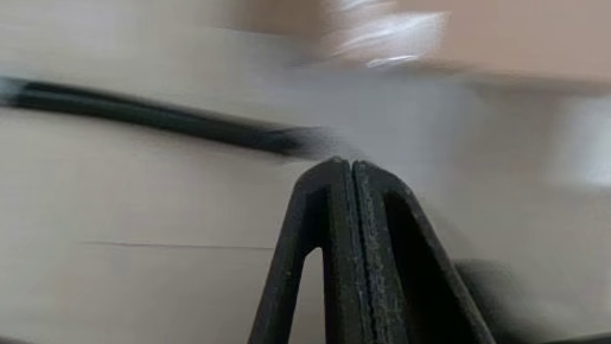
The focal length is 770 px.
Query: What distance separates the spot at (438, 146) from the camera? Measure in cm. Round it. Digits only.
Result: 66
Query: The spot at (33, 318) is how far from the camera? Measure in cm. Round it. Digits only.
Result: 58
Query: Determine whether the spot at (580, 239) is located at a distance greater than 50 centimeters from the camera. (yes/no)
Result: yes
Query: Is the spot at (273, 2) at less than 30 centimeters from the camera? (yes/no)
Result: no
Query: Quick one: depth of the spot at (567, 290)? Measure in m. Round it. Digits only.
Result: 0.76
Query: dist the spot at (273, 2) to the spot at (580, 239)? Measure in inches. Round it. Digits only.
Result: 15
